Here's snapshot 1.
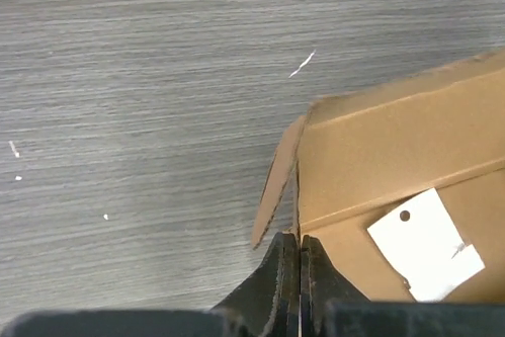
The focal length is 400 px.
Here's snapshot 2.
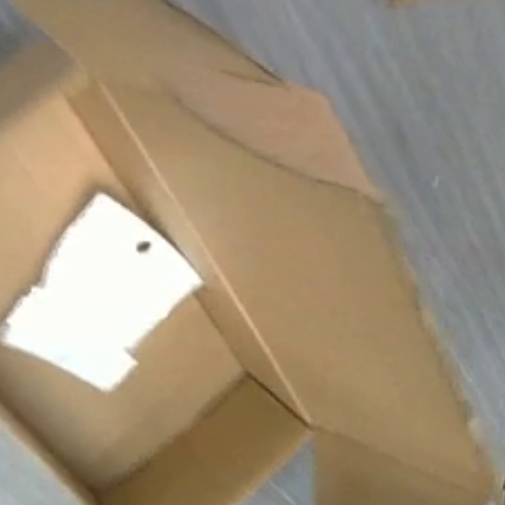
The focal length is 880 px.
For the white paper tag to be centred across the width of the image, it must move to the right.
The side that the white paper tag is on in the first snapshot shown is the right.
